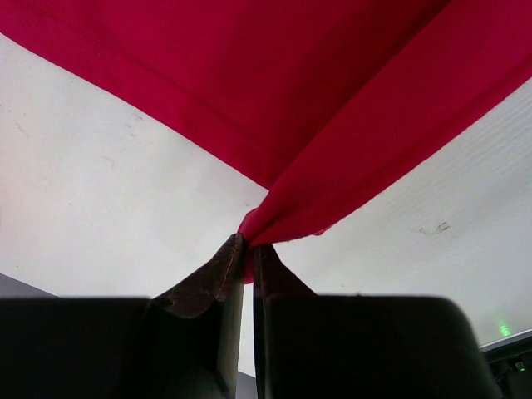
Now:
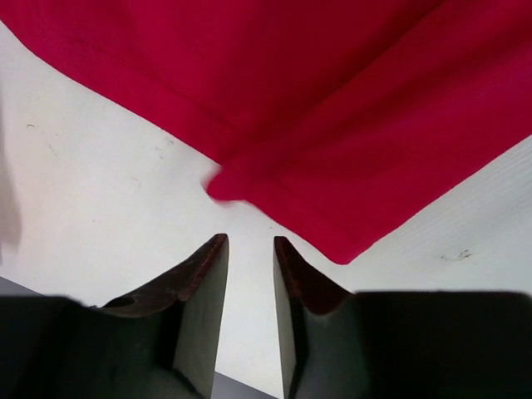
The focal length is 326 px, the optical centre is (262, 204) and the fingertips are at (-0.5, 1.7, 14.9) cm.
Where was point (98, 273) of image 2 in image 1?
[78, 260]
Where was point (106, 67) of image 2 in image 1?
[66, 38]
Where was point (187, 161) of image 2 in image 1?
[158, 138]
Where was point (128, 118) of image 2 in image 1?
[94, 93]
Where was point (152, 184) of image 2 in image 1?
[125, 163]
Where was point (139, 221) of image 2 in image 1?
[115, 203]
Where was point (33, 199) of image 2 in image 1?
[8, 183]
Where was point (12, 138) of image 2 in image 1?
out of view
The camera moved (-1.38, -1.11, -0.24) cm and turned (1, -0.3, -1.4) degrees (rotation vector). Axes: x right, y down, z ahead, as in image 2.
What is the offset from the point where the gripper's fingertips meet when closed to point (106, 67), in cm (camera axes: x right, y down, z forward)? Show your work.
Same point in image 1: (66, 38)
Lens distortion: small
Corrected for the turn = (66, 38) rotated by (-1, 0.3, 1.4) degrees = (74, 41)
Disparity in x = 74 - 106 = -32 px
Pixels from centre = 74 - 262 = -188 px
Depth = (focal length × move right - pixels from centre × move ahead) / disparity = (326 × (-1.38) - (-188) × (-0.24)) / (-32) = (-449.88 - 45.12) / (-32) = -495 / (-32) = 15.5 cm
Right of the camera = (x - centre x) × depth / focal length = (106 - 262) × 15.5 / 326 = -7.4 cm
Down from the camera = (y - centre y) × depth / focal length = (67 - 204) × 15.5 / 326 = -6.5 cm
Offset = (right, down, depth) - fingertips = (-7.4, -6.5, 15.5) - (-0.5, 1.7, 14.9) = (-6.9, -8.2, 0.6) cm
Would closing now pinch that exact spot? no
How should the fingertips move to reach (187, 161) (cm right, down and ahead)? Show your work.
Same point in image 1: (158, 138)
Lens distortion: small
Corrected for the turn = (158, 138) rotated by (-1, 0.3, 1.4) degrees = (162, 142)
Disparity in x = 162 - 187 = -25 px
Pixels from centre = 162 - 262 = -100 px
Depth = (focal length × move right - pixels from centre × move ahead) / disparity = (326 × (-1.38) - (-100) × (-0.24)) / (-25) = (-449.88 - 24) / (-25) = -473.88 / (-25) = 19.0 cm
Right of the camera = (x - centre x) × depth / focal length = (187 - 262) × 19.0 / 326 = -4.4 cm
Down from the camera = (y - centre y) × depth / focal length = (161 - 204) × 19.0 / 326 = -2.5 cm
Offset = (right, down, depth) - fingertips = (-4.4, -2.5, 19.0) - (-0.5, 1.7, 14.9) = (-3.9, -4.2, 4.1) cm
Would closing now pinch that exact spot? no
